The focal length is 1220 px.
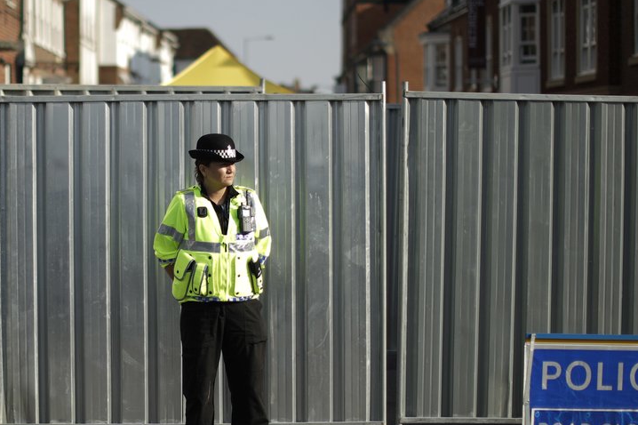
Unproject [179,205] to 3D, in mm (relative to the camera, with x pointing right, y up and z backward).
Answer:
(-810, 38, -7030)

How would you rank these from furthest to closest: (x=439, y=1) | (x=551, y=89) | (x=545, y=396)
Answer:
1. (x=439, y=1)
2. (x=551, y=89)
3. (x=545, y=396)

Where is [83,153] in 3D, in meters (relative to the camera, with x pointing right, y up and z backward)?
(-1.50, 0.38, -7.67)

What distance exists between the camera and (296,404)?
25.6 ft

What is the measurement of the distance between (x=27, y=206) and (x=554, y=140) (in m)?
3.42

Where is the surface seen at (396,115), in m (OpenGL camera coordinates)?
(0.49, 0.62, -7.89)

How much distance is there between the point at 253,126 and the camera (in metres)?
7.76

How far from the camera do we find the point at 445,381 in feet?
26.0

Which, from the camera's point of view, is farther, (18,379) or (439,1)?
(439,1)

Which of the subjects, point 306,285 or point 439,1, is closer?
point 306,285

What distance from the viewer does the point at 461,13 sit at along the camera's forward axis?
154ft

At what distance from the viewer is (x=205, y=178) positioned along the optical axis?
23.4 feet

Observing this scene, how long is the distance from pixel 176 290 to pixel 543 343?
90.3 inches

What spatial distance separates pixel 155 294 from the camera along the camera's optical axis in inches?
305

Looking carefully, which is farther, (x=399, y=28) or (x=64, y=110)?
(x=399, y=28)

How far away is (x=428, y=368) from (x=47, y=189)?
8.82 ft

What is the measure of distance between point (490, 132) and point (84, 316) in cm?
286

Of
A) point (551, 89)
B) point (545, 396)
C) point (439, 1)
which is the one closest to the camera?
point (545, 396)

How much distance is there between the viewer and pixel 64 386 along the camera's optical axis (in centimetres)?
768

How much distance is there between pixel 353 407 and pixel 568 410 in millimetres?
1316

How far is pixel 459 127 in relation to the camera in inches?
312

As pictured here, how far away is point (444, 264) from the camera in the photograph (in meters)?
7.93

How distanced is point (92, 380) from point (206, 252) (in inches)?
53.4
